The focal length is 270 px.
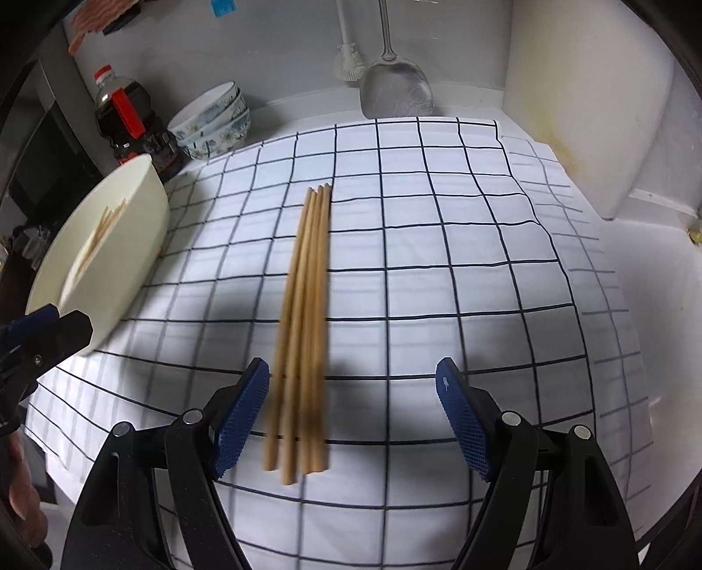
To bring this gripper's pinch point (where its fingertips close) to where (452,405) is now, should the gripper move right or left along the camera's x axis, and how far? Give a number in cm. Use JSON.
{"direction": "right", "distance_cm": 3.8}

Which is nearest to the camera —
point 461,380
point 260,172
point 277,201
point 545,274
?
point 461,380

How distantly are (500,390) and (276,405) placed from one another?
5.34 inches

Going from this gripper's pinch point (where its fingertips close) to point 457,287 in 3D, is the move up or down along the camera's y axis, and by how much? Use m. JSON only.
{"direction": "up", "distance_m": 0.044}

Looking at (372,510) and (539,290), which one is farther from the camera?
(539,290)

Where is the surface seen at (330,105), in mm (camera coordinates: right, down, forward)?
(-34, -304, 344)

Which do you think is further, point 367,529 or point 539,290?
point 539,290

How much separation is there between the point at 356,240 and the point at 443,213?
0.252 feet

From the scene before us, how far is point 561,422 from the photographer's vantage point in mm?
117

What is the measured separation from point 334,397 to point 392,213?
152mm

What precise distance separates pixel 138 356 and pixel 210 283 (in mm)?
100

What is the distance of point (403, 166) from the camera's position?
0.815 ft

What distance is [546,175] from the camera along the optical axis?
219mm

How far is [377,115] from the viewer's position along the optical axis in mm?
280

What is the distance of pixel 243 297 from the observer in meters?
0.198

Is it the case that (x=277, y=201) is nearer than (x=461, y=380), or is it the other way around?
(x=461, y=380)

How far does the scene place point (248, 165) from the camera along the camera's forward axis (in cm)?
27.9

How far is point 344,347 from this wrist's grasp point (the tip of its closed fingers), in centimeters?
4.0

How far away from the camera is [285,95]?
0.331m

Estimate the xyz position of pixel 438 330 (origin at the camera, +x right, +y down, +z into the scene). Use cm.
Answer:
(5.4, 2.0, 16.4)

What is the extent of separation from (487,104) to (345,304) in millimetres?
421

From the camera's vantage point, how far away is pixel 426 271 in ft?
0.610

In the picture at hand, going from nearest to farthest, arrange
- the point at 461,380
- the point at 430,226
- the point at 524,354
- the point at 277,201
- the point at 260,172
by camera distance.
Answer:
the point at 461,380
the point at 524,354
the point at 430,226
the point at 277,201
the point at 260,172

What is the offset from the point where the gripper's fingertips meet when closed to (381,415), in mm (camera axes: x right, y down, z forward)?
(16, 30, 14)

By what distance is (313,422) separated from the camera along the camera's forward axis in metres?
0.142

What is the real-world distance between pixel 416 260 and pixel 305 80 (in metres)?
0.351

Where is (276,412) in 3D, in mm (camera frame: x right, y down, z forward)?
(-46, 69, 149)
